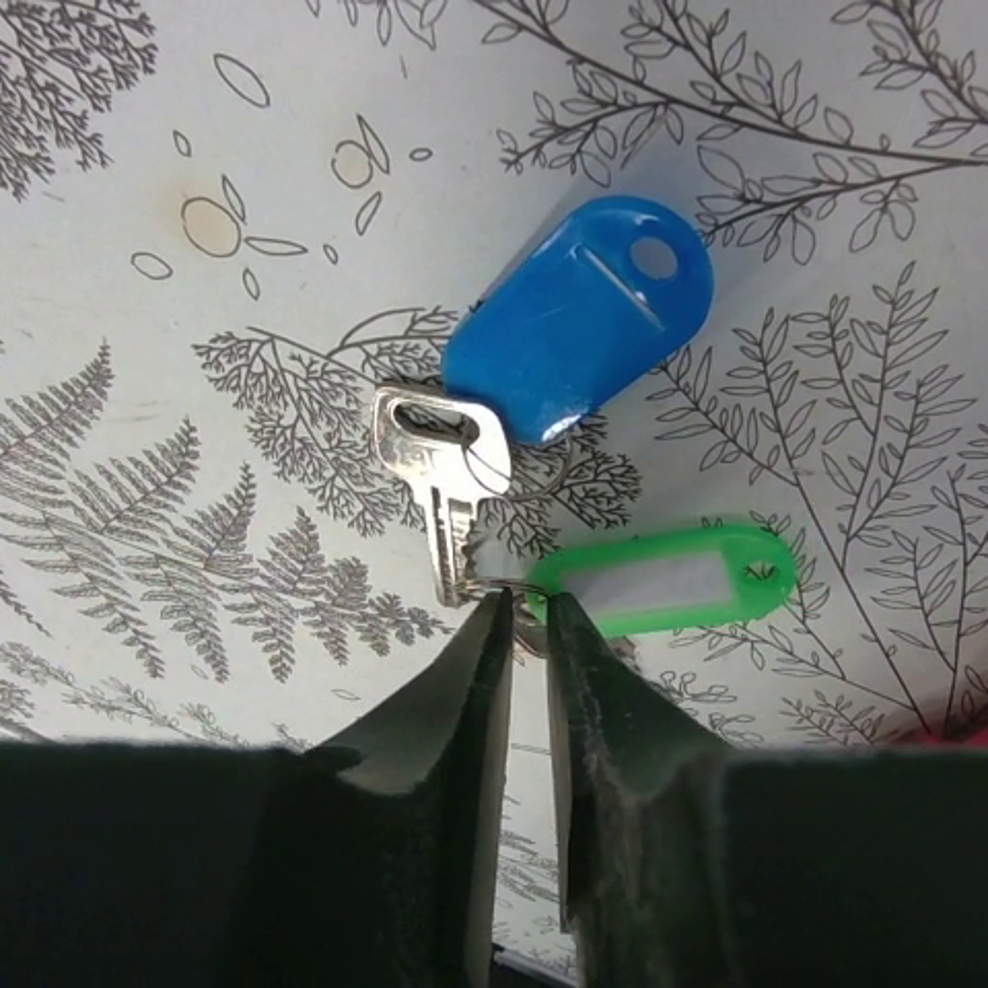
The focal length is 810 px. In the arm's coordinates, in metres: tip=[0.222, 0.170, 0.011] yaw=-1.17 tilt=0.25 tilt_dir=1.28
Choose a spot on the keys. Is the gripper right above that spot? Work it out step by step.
Keys: pixel (569, 330)
Spot straight below the gripper: (536, 581)
Offset right in the picture ≈ 0.006 m
Offset up in the picture ≈ 0.057 m
Picture right, in the arm's axes = (cos(yaw), sin(yaw)) = (cos(-1.17), sin(-1.17)) = (0.390, -0.921)
Picture up, in the arm's axes = (-sin(yaw), cos(yaw)) = (0.921, 0.390)
Move = offset right × picture right + offset up × picture up = 0.006 × (0.390, -0.921) + 0.057 × (0.921, 0.390) = (0.055, 0.017) m
Target = tip + move = (0.222, 0.170) + (0.055, 0.017) = (0.277, 0.187) m
Distance to move = √(0.055² + 0.017²) = 0.058 m
Lined up (within 0.02 m)? 0.058 ≥ 0.02, so no
